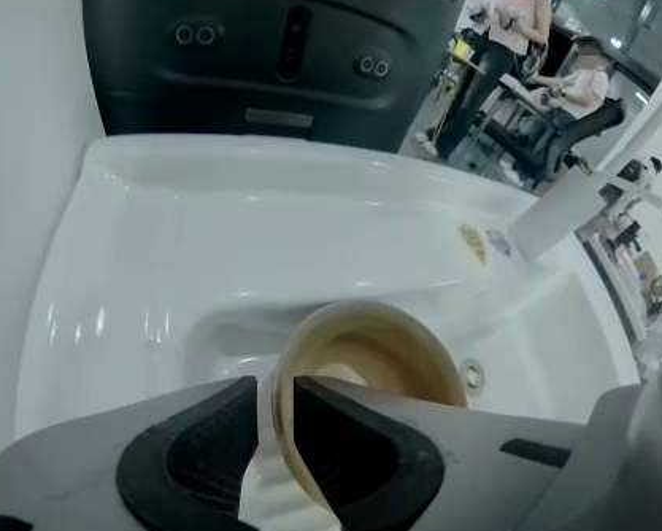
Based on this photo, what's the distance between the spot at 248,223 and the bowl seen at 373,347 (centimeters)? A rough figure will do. roughly 11cm
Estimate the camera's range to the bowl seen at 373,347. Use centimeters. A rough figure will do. I'd say 15cm.
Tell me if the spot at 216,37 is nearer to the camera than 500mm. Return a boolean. True
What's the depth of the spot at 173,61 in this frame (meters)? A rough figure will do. Somewhere near 0.19m.
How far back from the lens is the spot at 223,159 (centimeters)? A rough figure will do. Maybe 13cm.
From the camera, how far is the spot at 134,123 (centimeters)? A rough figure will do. Close to 22cm.
